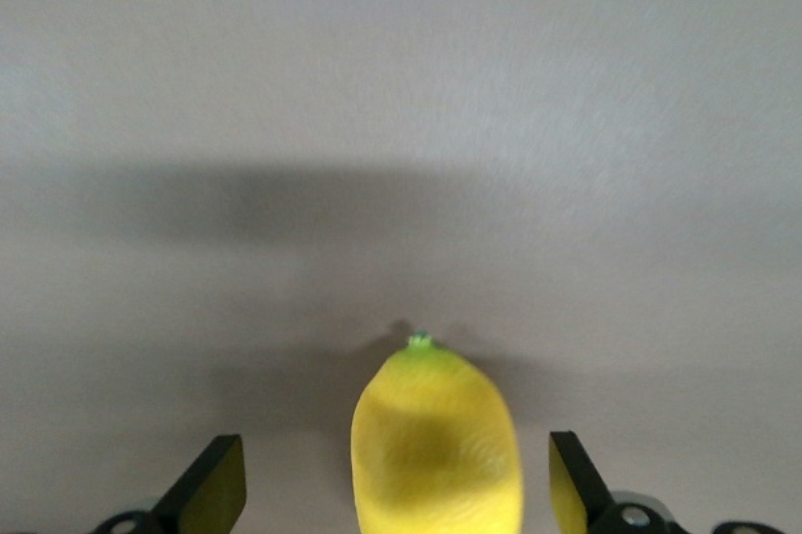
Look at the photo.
In tool terms, how much left/right and up/down until the tool tip points at the lemon located at x=435, y=459 (m)?
Right 0.012m and down 0.001m.

